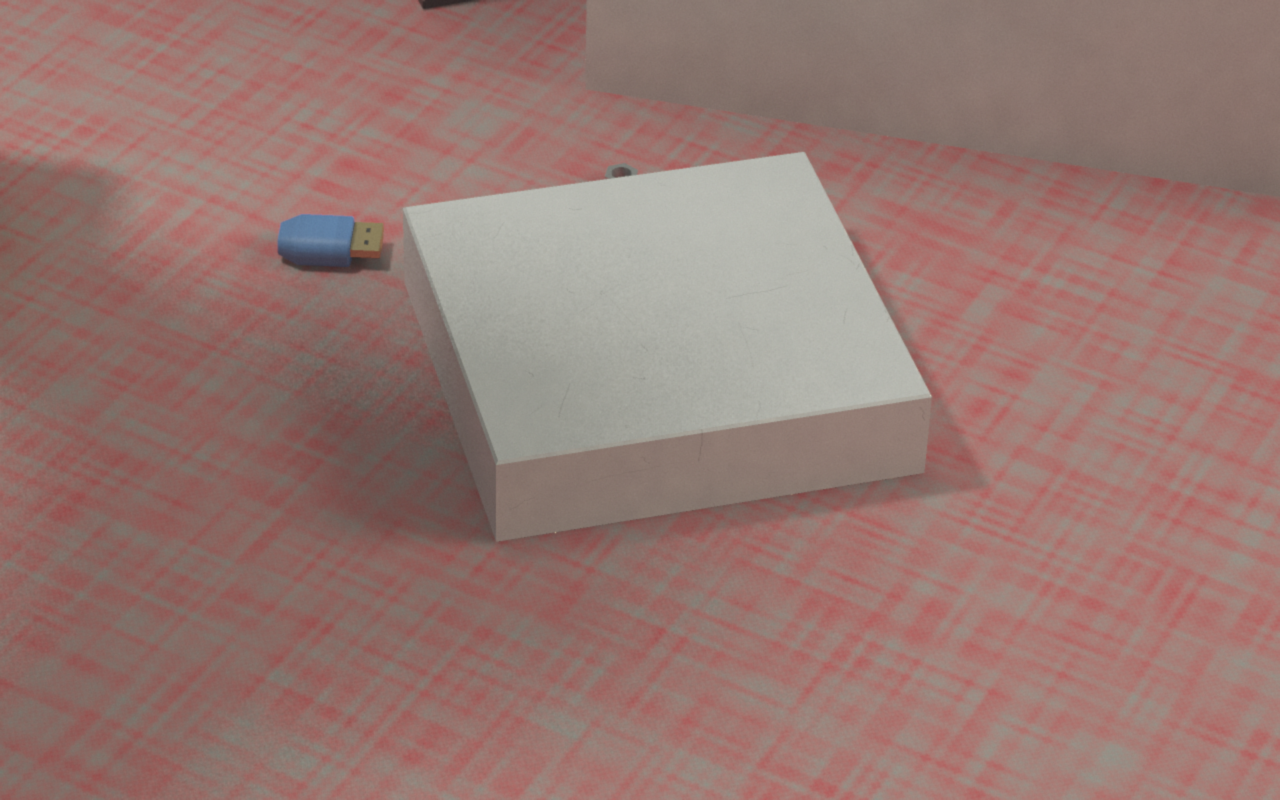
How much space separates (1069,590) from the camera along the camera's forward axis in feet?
3.161

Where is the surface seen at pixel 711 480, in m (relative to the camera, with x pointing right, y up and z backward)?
(0.020, -0.022, -0.979)

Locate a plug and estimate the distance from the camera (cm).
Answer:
(328, 240), 106.1 cm

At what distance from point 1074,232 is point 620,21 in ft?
0.525

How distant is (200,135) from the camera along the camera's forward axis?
1118mm

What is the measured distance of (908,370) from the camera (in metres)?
0.989

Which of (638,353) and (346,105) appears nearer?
(638,353)

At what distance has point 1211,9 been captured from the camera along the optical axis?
1.070 meters

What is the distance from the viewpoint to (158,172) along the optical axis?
3.617 ft

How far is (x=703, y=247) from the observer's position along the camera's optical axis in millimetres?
1030

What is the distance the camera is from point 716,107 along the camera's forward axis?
113.6 cm

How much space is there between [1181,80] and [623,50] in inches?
7.00

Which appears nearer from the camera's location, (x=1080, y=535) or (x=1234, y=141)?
(x=1080, y=535)

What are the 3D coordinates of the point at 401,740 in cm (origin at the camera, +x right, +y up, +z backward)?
(-6.2, -8.8, -91.3)

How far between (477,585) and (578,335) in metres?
0.083

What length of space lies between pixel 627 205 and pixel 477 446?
0.106m

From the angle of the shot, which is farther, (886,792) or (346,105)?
(346,105)

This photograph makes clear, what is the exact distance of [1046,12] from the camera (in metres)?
1.085
